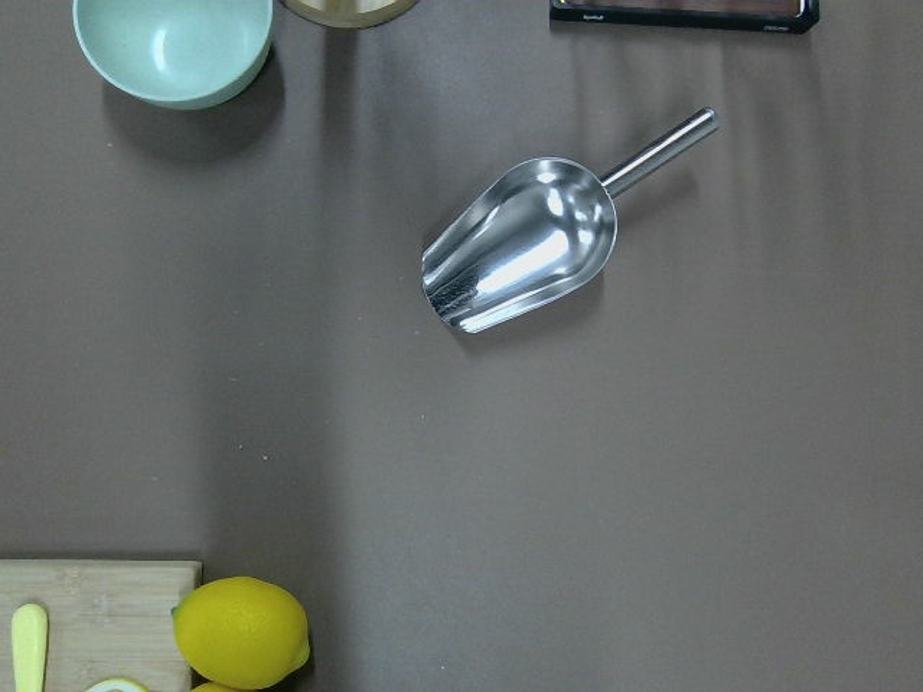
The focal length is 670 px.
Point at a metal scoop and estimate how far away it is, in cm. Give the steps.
Location: (528, 248)
Opposite edges: (531, 160), (610, 253)
Apparent size = √((610 - 531)² + (253 - 160)²) = 122 px
True size ≈ 8.7 cm
Distance = focal length · true size / apparent size = 670 · 8.7 / 122 = 47.8 cm
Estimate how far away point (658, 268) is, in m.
0.508
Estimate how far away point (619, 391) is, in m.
0.499
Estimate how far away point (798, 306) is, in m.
0.510
